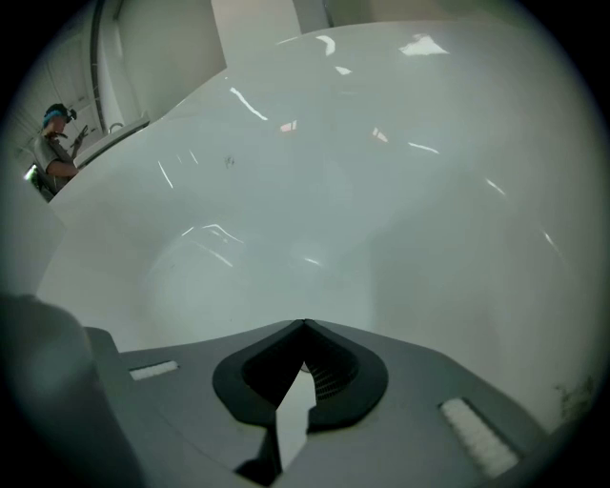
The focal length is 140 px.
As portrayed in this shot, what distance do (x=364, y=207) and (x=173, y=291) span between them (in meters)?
0.562

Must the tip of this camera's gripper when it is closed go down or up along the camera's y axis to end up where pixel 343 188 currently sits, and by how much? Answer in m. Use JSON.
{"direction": "up", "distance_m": 0.147}

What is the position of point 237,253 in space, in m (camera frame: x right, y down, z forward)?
(-0.183, 0.020, 0.368)

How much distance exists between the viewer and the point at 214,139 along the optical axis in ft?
0.923

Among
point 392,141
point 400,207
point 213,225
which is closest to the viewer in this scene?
point 392,141

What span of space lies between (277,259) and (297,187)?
0.547 feet

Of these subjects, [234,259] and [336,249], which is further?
[234,259]

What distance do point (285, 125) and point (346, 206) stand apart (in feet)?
0.582

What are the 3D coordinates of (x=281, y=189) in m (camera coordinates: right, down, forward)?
(-0.049, -0.116, 0.282)

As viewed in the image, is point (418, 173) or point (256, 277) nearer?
point (418, 173)

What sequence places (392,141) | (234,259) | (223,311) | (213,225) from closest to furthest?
(392,141) → (223,311) → (234,259) → (213,225)

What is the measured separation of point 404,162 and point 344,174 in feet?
0.296

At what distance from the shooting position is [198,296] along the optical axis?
0.321 metres

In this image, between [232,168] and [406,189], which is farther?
[232,168]

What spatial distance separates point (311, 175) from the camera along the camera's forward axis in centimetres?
23.8

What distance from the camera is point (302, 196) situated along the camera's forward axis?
26.9cm

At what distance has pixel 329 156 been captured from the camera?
0.206m

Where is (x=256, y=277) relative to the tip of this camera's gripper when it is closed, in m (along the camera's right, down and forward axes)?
(-0.105, 0.021, 0.212)

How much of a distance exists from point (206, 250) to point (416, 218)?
532mm

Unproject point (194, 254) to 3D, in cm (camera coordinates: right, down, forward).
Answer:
(-36.7, 2.8, 41.0)

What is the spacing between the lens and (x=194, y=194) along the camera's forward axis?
1.367ft

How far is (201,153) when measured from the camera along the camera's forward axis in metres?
0.324

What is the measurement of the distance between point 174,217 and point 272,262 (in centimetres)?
49.6

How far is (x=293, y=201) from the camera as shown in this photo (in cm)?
28.6

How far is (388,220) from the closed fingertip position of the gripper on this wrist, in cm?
19.4

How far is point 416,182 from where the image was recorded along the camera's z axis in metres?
0.158

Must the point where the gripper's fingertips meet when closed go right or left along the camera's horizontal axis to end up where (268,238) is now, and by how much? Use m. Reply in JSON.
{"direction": "left", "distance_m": 0.086}
